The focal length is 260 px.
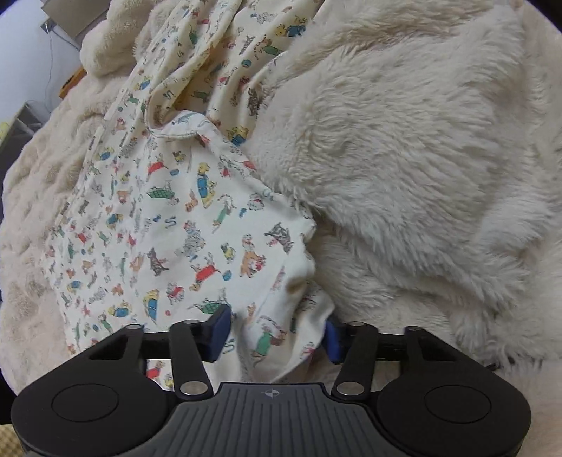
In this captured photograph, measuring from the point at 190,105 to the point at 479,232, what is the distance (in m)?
0.266

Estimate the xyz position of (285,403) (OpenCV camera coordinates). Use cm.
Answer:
(0.3, 3.8, 5.5)

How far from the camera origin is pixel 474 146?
0.072 metres

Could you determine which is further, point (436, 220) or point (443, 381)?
point (436, 220)

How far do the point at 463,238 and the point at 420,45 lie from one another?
8.8 cm

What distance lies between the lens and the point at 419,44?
7.8 cm

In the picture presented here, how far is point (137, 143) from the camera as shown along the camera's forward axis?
269 mm

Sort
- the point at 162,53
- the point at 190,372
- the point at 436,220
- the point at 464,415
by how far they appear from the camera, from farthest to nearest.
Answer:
the point at 162,53, the point at 436,220, the point at 190,372, the point at 464,415

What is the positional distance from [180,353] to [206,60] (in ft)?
0.894

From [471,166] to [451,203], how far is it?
0.056 ft

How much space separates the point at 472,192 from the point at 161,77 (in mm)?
325

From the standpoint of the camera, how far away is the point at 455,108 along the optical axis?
7.3 cm

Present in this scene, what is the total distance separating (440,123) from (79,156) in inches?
16.98

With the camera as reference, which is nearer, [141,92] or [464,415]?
[464,415]

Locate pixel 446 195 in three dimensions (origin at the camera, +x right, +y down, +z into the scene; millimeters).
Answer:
(67, -20, 86)

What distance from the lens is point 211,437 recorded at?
0.144ft

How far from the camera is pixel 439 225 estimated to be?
9.2 cm

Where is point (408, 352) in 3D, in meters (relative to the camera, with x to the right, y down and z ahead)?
(0.044, 0.035, 0.073)

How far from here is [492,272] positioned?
3.19 inches

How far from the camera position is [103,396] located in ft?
0.156

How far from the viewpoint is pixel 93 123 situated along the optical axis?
361 millimetres

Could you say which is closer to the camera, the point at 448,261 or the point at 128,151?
the point at 448,261

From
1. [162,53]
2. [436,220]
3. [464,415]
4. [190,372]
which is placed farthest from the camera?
[162,53]
